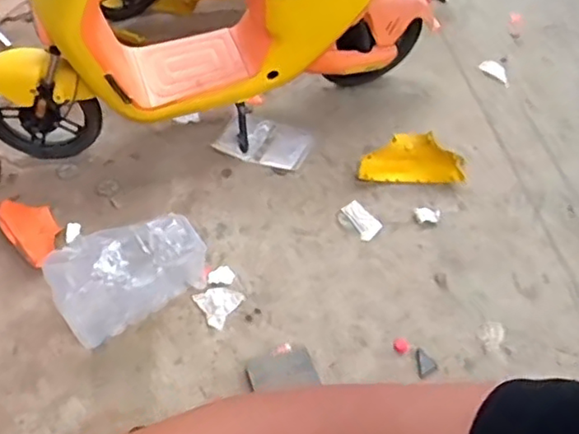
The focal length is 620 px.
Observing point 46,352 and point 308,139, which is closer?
point 46,352

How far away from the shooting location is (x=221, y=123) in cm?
207.8

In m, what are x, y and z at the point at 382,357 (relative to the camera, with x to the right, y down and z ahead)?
(0.215, 0.333, 1.507)

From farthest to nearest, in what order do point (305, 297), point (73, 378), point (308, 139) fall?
point (308, 139) > point (305, 297) > point (73, 378)

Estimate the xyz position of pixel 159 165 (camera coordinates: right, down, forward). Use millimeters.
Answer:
(-418, -164, 1945)

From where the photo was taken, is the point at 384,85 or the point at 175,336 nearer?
the point at 175,336

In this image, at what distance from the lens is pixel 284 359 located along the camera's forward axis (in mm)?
1477

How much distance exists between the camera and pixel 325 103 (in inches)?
85.08

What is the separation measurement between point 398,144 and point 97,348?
103.8 cm

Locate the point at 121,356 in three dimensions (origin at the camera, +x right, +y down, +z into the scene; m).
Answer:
(-0.415, 0.344, 1.493)

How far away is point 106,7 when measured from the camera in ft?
8.33

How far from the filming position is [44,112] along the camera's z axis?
1763 mm

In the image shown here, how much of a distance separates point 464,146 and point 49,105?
1297mm

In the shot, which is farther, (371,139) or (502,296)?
(371,139)

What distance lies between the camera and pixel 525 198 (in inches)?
76.32

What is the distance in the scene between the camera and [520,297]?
5.418 feet

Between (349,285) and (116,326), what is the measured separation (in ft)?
2.04

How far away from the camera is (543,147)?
2.08m

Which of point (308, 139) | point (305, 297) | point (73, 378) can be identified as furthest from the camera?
point (308, 139)

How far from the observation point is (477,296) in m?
1.66

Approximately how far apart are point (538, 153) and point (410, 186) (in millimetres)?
474

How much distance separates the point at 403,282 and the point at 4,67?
49.68 inches

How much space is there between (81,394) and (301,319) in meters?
0.56
